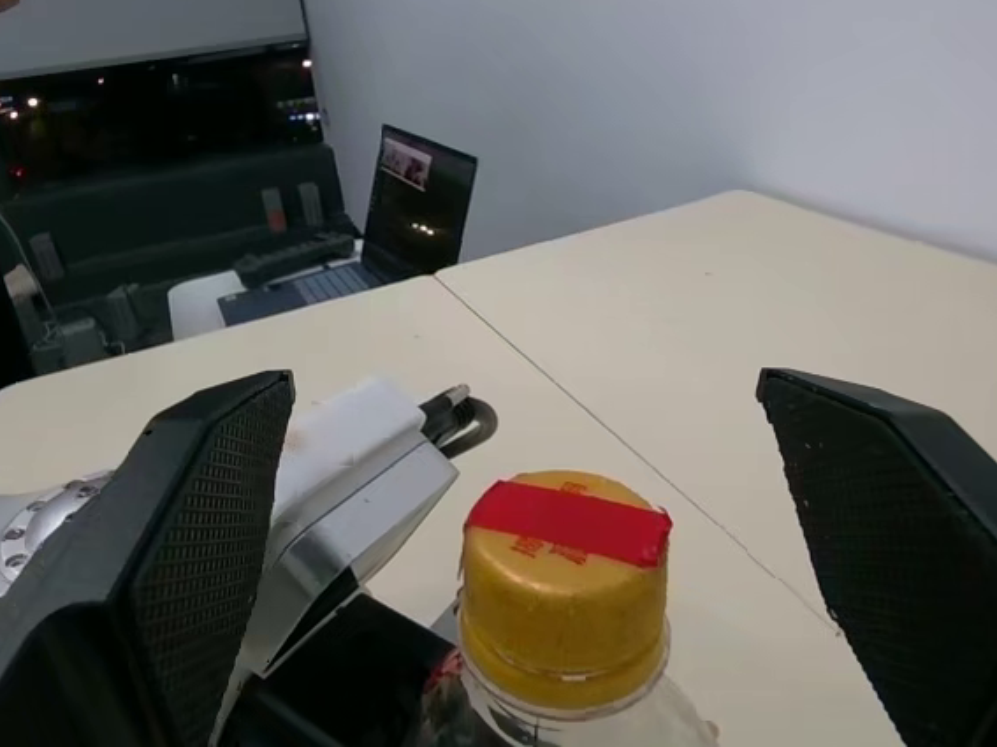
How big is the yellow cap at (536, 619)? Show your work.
Physical span ≈ 2.9 cm
Opposite edges: (461, 611), (664, 633)
Span in pixels = sqrt((664 - 461)^2 + (633 - 611)^2) = 204 px
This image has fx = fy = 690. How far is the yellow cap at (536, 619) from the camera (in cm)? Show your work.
Depth = focal length * physical span / span in pixels = 690 * 2.9 / 204 = 9.8 cm
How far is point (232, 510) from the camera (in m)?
0.078
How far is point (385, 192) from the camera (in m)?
1.003
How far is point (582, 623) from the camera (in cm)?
9.0
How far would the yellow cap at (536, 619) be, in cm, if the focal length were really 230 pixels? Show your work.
Depth = focal length * physical span / span in pixels = 230 * 2.9 / 204 = 3.3 cm
